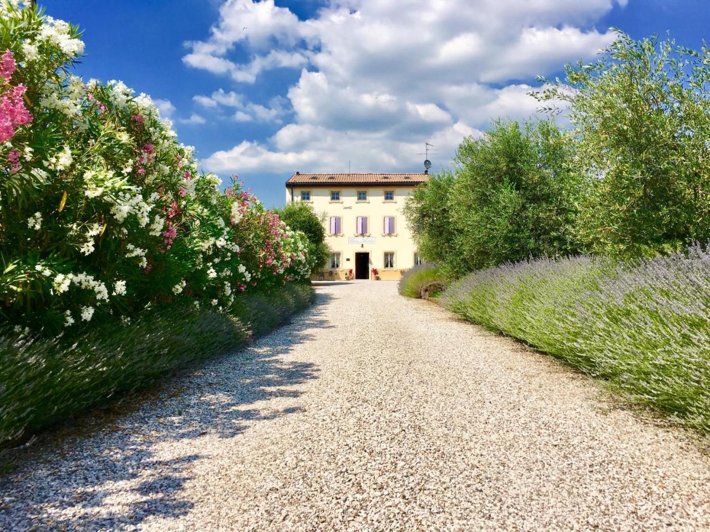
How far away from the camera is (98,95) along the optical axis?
16.2 ft

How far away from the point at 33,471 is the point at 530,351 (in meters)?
6.18

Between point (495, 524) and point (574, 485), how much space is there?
0.75 metres

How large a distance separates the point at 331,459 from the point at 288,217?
26.8m

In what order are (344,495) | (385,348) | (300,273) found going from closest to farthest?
(344,495), (385,348), (300,273)

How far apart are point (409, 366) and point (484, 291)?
12.0 ft

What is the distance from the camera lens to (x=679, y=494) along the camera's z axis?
259 cm

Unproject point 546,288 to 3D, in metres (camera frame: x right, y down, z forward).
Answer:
(2.87, 0.34, 6.30)

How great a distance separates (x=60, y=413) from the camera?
3.49 metres

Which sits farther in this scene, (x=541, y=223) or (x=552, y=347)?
(x=541, y=223)

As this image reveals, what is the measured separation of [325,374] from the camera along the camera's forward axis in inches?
213

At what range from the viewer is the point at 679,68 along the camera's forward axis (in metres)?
5.43

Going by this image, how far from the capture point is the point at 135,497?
2586 mm

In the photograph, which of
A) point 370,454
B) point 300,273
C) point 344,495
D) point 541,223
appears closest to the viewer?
point 344,495

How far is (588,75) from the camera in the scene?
242 inches

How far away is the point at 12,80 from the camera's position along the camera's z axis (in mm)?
3891

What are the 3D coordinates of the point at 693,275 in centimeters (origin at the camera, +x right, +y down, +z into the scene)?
(310, 9, 387)

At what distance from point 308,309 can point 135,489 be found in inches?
411

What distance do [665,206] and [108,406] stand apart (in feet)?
22.3

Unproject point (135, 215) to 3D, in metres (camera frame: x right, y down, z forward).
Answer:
(-2.32, -0.53, 4.44)

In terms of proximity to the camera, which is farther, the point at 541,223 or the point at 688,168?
the point at 541,223

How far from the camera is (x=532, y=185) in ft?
31.2

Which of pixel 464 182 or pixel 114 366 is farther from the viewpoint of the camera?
pixel 464 182
